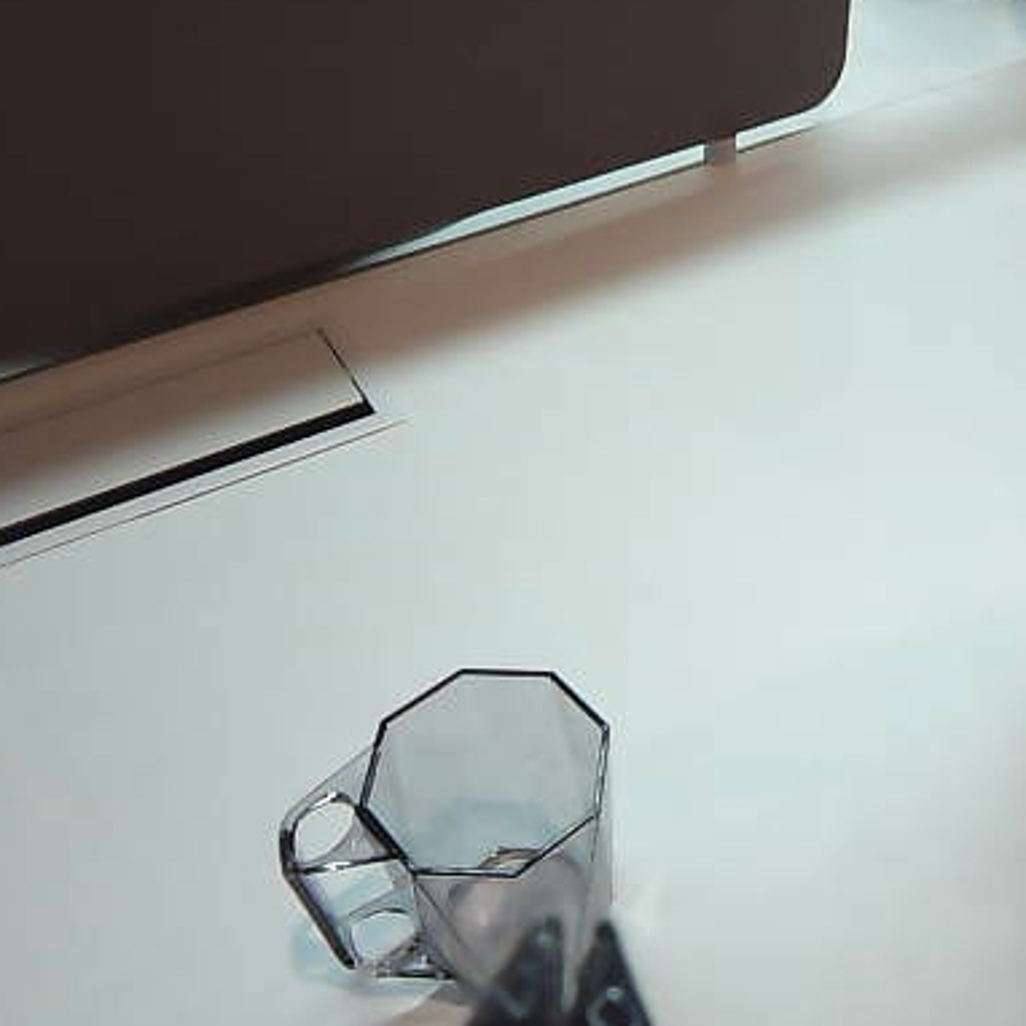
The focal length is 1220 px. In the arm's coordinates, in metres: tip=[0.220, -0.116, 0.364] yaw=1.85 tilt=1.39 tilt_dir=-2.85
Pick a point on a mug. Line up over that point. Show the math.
Mug: pixel (484, 812)
Spot straight below the gripper: below the picture
Error right in the picture ≈ -0.090 m
Error up in the picture ≈ 0.234 m
Picture right, in the arm's axes = (cos(yaw), sin(yaw)) = (cos(1.85), sin(1.85)) = (-0.276, 0.961)
Picture up, in the arm's axes = (-sin(yaw), cos(yaw)) = (-0.961, -0.276)
Move = error right · picture right + error up · picture up = -0.090 · (-0.276, 0.961) + 0.234 · (-0.961, -0.276) = (-0.200, -0.151) m
Goal = tip + move = (0.220, -0.116) + (-0.200, -0.151) = (0.020, -0.267) m
Length of the move = √((-0.200)² + (-0.151)²) = 0.251 m
Already lined up (within 0.02 m)? 0.251 ≥ 0.02, so no
